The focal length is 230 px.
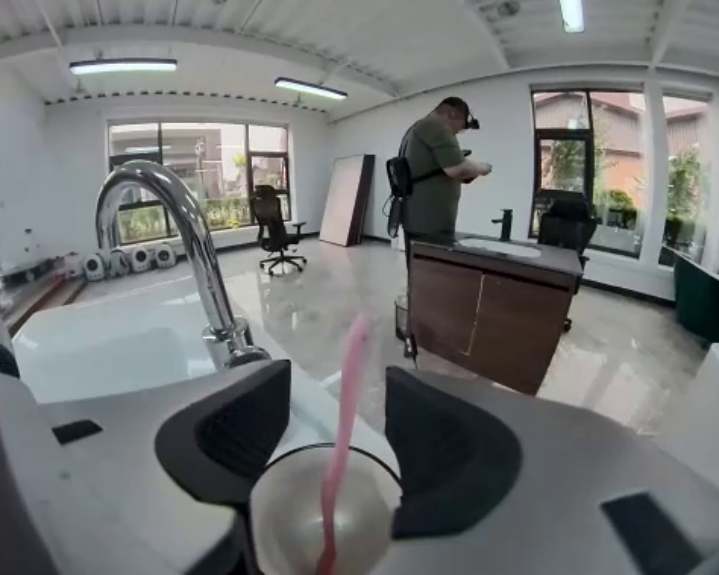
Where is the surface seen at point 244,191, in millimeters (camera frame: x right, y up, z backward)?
(-2089, 1714, -3652)

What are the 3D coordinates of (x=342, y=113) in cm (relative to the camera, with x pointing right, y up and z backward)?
(-28.5, 328.3, -359.6)

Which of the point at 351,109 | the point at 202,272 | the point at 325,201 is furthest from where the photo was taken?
the point at 325,201

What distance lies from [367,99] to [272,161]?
2091mm

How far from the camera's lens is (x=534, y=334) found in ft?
2.784

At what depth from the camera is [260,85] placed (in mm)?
2416

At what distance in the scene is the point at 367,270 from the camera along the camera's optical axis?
2.768 meters

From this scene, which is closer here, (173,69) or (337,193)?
(173,69)

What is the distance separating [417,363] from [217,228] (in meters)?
3.920

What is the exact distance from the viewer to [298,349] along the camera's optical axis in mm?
1464

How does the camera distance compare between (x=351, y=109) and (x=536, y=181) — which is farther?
(x=351, y=109)

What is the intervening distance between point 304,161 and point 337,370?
4.020 meters

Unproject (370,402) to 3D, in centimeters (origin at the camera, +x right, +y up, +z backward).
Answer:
(6.2, -57.7, -111.3)

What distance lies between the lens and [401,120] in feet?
9.944

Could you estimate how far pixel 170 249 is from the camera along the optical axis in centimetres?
271.5

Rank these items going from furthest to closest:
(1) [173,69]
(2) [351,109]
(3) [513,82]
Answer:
(2) [351,109], (3) [513,82], (1) [173,69]

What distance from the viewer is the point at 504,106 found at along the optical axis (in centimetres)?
210.4

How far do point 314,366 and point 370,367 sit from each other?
329 mm

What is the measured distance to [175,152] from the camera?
2619 millimetres

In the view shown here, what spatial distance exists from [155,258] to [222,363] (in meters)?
3.850

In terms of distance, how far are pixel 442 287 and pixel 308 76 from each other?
3.327 metres

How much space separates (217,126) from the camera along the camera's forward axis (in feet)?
9.456

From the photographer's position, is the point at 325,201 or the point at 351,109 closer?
the point at 351,109
